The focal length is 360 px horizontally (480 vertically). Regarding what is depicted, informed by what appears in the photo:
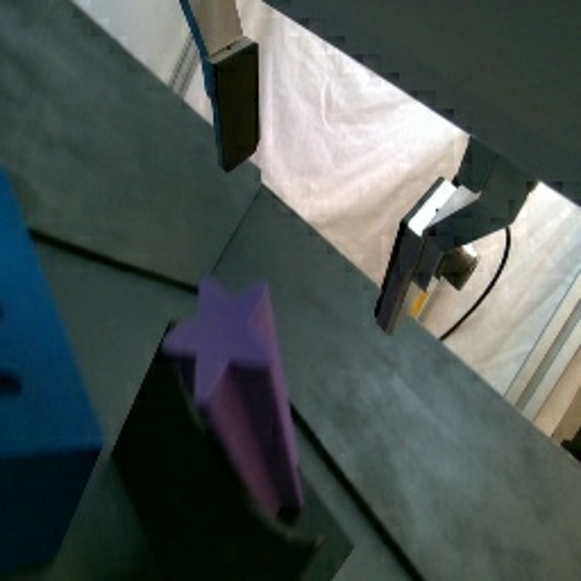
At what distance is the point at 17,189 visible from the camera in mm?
320

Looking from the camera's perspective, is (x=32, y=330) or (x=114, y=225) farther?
(x=114, y=225)

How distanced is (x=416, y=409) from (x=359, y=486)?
0.100 metres

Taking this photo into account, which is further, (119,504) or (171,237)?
(171,237)

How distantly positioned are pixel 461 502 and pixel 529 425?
119 mm

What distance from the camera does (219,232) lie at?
21.49 inches

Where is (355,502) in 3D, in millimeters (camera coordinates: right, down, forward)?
(72, 159, 358)

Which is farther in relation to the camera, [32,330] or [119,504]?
[119,504]

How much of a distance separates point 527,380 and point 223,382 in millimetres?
475

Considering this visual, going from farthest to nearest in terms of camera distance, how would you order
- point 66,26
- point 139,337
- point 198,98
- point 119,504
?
point 198,98
point 66,26
point 139,337
point 119,504

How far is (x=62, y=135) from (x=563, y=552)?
0.573m

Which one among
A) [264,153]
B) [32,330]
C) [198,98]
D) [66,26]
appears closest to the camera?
[32,330]

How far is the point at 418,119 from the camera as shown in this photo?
610mm

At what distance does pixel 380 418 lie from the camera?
0.400 meters

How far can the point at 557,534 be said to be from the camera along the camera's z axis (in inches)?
13.27

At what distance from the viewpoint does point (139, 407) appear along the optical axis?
20.8cm

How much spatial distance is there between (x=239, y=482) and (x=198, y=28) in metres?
0.142

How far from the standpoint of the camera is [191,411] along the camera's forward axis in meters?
0.186

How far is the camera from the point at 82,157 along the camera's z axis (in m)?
0.375

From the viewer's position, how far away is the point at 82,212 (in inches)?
14.53

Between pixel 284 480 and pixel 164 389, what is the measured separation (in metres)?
0.078

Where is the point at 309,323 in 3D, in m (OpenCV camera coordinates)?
(0.035, 0.030, 0.475)

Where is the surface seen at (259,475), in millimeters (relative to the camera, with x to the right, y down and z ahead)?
(-12, 71, 185)
